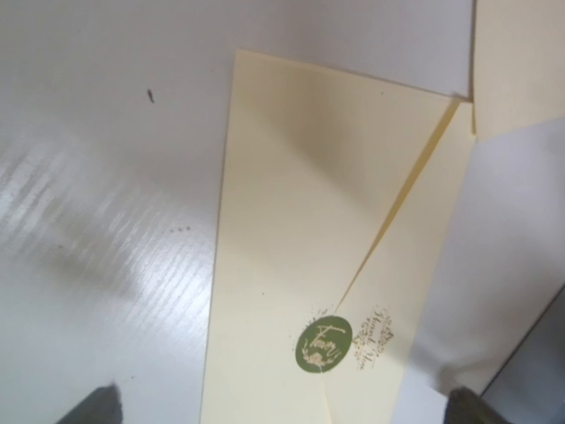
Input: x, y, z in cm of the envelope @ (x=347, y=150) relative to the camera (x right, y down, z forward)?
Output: [2.5, -2.5, 13.5]
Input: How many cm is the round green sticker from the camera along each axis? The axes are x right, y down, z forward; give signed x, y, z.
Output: [1.9, 5.8, 16.3]
